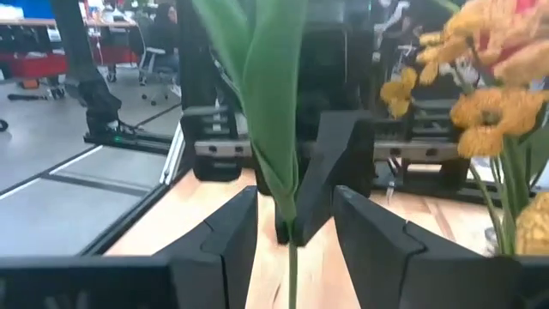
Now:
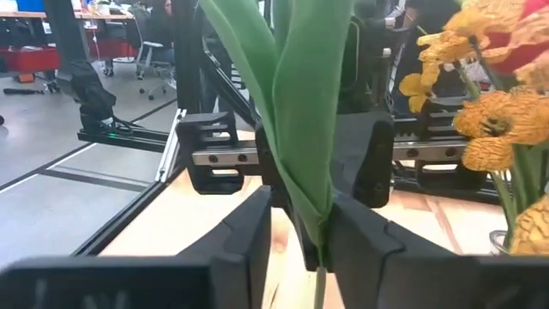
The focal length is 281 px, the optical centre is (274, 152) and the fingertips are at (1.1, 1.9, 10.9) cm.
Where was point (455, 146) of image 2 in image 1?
[435, 146]
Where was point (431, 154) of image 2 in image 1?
[412, 153]
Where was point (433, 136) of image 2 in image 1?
[414, 136]
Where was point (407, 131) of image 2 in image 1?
[391, 130]
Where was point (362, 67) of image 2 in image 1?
[352, 71]
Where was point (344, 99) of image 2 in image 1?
[333, 99]
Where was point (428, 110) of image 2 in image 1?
[412, 111]
